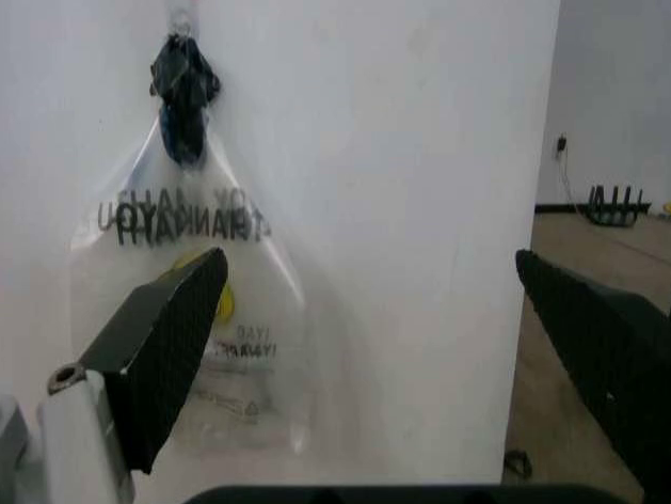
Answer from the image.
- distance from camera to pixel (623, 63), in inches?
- 94.0 in.
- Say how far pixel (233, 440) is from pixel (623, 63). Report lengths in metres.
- 3.091 m.
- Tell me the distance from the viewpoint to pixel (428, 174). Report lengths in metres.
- 0.511 m.
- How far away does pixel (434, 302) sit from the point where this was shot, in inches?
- 21.8 in.
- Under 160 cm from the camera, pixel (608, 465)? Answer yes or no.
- Yes.
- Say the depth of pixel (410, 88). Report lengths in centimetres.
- 48.4 cm.
